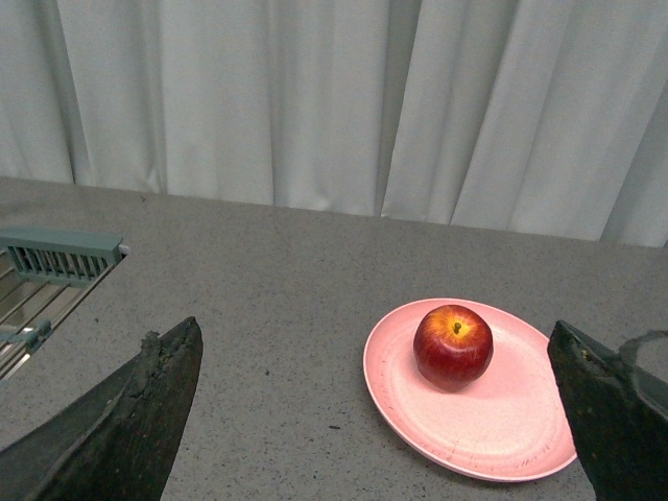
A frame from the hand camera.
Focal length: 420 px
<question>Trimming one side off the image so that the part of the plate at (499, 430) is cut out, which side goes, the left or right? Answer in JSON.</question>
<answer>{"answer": "right"}</answer>
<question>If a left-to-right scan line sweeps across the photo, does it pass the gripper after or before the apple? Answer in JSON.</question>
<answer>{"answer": "before"}</answer>
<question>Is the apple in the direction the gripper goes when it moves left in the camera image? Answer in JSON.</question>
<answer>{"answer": "no"}</answer>
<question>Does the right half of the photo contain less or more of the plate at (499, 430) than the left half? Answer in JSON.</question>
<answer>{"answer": "more"}</answer>
